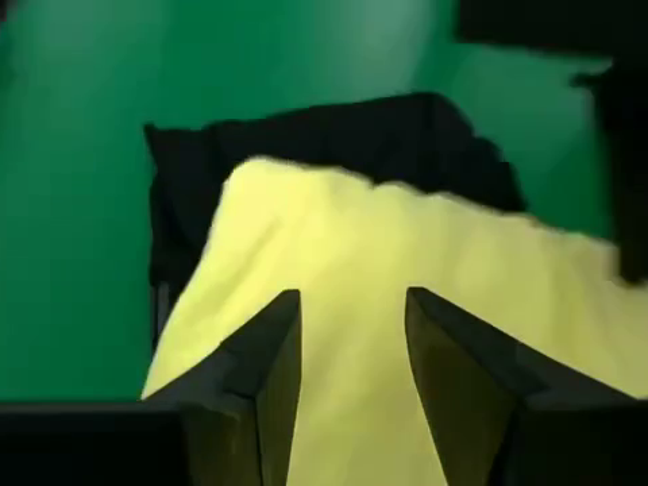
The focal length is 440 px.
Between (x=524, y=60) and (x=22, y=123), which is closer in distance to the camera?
(x=22, y=123)

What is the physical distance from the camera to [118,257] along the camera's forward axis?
221 millimetres

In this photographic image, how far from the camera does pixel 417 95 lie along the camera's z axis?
33.2 centimetres

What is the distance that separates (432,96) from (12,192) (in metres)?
0.282

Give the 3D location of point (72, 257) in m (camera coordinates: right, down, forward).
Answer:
(-0.126, 0.007, 0.216)

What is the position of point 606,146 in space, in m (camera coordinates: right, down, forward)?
(0.107, -0.037, 0.169)

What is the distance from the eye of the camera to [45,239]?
21.8 centimetres

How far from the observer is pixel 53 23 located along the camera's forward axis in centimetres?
29.6

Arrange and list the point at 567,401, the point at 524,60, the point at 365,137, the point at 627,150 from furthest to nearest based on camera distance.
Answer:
the point at 524,60 > the point at 365,137 > the point at 627,150 > the point at 567,401

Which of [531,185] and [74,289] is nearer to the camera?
[74,289]

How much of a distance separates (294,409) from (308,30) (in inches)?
13.00

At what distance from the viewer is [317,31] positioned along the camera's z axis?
1.156 feet

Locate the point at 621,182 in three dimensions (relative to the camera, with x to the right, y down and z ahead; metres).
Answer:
(0.111, -0.022, 0.167)

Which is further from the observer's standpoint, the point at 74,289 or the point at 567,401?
the point at 74,289

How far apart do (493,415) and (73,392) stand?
184 millimetres

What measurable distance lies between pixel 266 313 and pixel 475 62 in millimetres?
361

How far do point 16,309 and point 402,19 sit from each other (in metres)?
0.363

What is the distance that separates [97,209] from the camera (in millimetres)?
232

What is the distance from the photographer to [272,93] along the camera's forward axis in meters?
0.304

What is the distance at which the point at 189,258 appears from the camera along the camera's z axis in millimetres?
228

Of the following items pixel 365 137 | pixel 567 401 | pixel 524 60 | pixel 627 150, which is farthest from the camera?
pixel 524 60

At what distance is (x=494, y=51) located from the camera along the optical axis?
392 millimetres

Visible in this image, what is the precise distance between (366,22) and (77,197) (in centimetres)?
27.2
